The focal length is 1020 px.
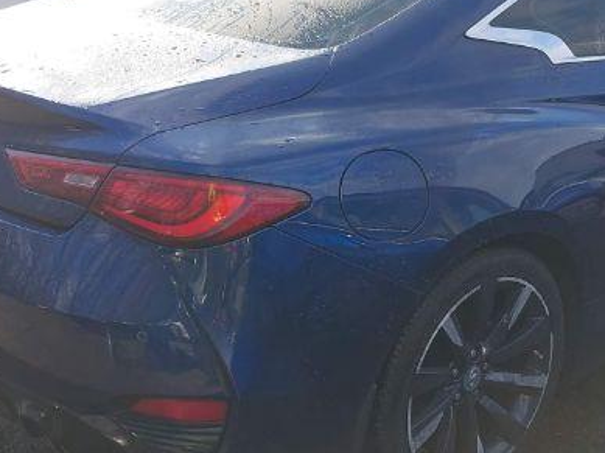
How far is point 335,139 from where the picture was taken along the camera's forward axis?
233cm

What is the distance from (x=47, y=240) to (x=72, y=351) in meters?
0.25

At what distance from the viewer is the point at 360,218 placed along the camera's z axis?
231cm

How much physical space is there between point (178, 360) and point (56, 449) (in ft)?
1.53

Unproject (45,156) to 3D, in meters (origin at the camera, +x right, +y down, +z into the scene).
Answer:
(-0.56, -0.15, 2.29)

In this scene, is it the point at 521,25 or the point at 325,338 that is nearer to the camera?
the point at 325,338

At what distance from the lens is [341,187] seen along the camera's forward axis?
229cm

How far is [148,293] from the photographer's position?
7.13 ft

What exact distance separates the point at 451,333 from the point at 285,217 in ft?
2.12

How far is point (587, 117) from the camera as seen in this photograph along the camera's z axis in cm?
281

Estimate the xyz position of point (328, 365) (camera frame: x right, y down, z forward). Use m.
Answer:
(0.06, 0.32, 2.32)

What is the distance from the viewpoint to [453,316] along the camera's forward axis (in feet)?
8.55

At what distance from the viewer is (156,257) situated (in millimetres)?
2178

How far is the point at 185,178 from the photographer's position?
2.17 m

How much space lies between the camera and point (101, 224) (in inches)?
87.1

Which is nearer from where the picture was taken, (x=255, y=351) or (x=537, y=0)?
(x=255, y=351)

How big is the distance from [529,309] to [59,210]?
1.30 meters

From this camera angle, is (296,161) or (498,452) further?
(498,452)

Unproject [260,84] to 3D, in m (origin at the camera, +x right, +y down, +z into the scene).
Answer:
(-0.10, -0.33, 2.39)

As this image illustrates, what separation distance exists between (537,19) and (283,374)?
1272mm

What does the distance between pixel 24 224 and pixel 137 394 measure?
46 cm
